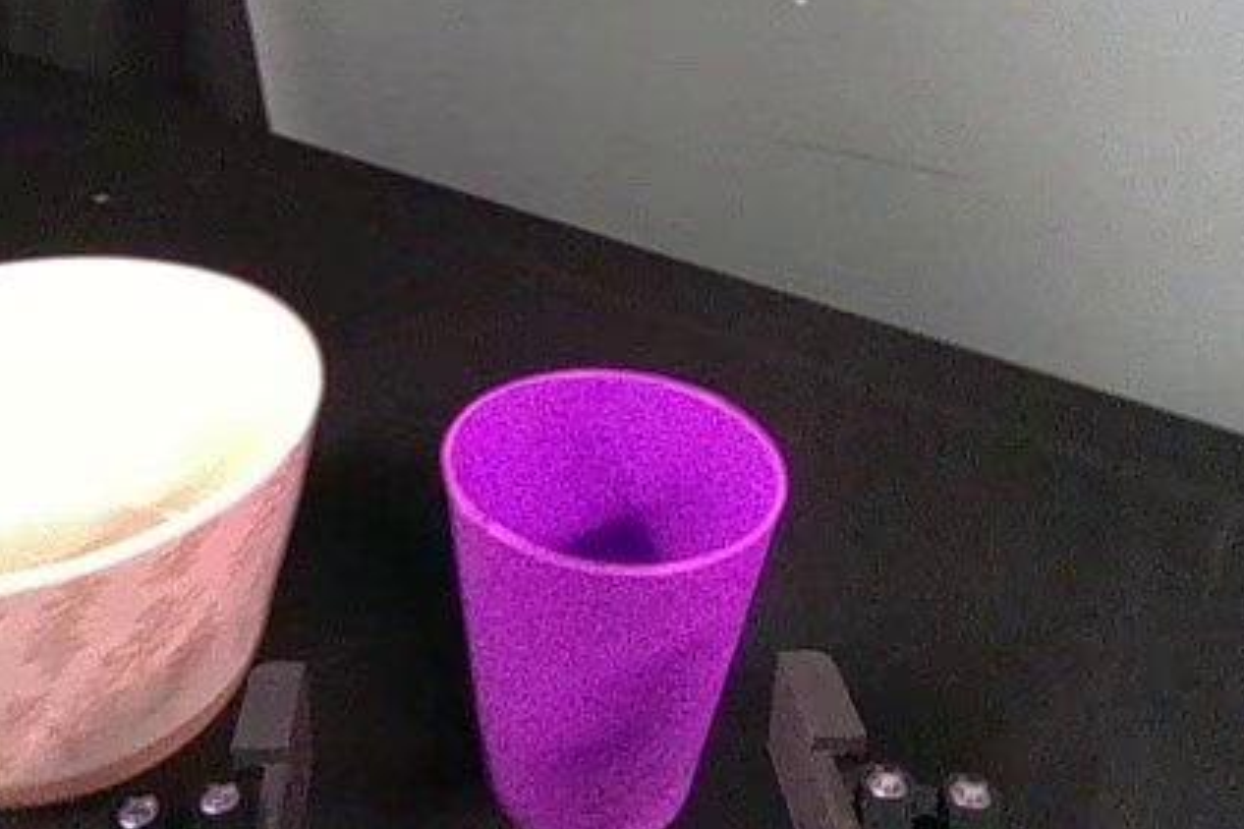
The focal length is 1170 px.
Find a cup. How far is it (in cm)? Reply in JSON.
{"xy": [617, 500], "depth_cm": 25.4}
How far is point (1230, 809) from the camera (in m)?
0.25
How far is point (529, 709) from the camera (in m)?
0.22
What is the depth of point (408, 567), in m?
0.32
